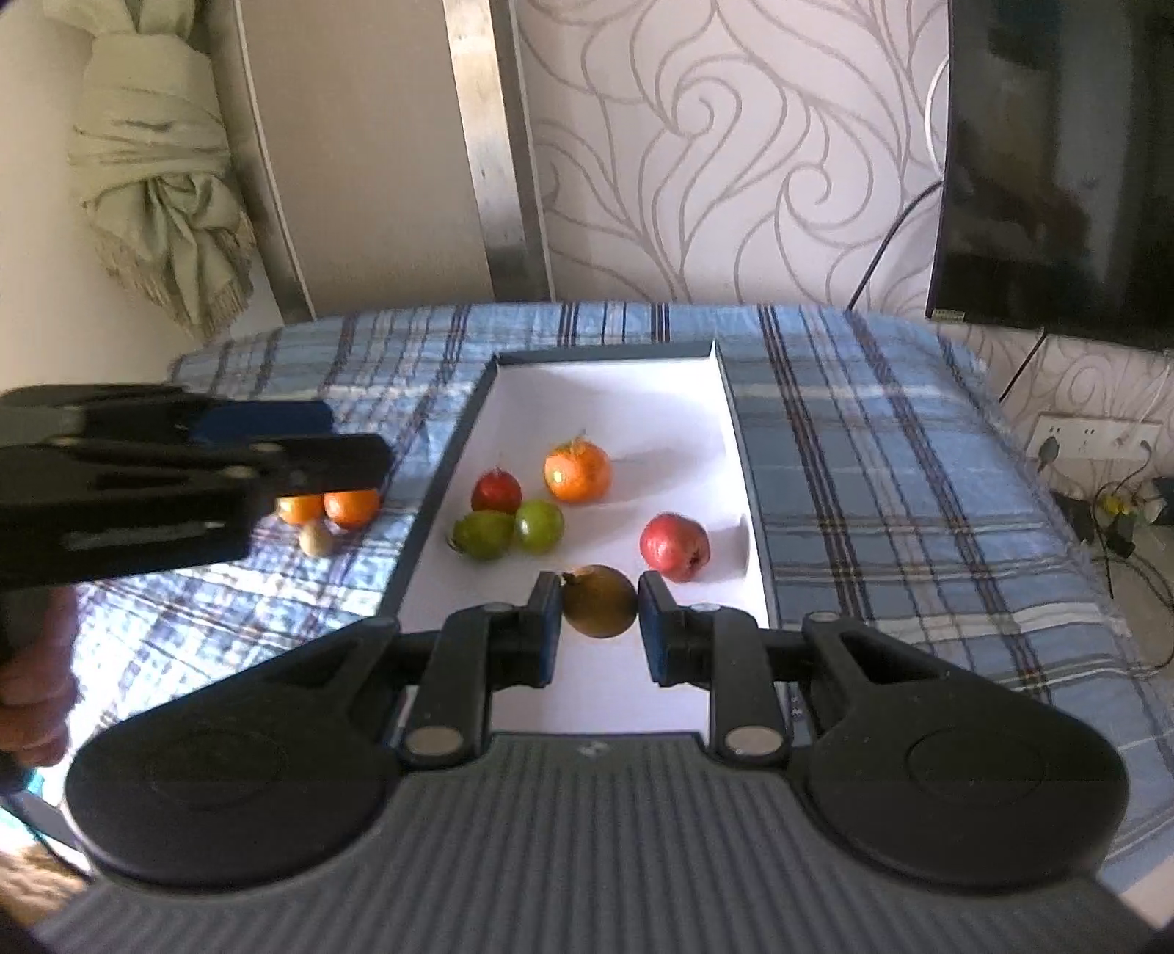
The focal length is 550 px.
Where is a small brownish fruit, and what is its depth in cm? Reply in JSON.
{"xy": [316, 540], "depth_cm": 30.6}
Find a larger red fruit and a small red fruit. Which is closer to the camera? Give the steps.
Larger red fruit: at (673, 547), depth ~ 25.5 cm
Small red fruit: at (497, 490), depth ~ 30.6 cm
Comparison: 25.5 < 30.6
Answer: larger red fruit
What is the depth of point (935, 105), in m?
0.428
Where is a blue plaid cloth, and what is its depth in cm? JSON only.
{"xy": [881, 441], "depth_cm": 34.4}
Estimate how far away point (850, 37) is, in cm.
40.7
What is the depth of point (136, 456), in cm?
9.7
